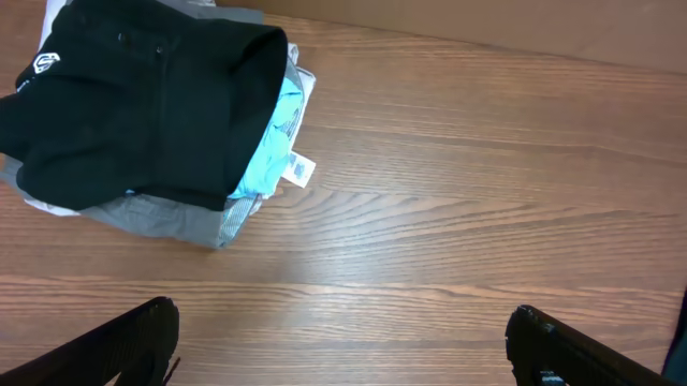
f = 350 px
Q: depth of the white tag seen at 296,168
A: about 0.463 m
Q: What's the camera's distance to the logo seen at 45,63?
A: about 0.303 m
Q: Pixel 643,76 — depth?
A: about 0.602 m
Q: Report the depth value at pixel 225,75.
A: about 0.335 m
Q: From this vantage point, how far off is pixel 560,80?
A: about 0.569 m
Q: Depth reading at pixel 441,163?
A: about 0.506 m
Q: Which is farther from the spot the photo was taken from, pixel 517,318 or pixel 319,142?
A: pixel 319,142
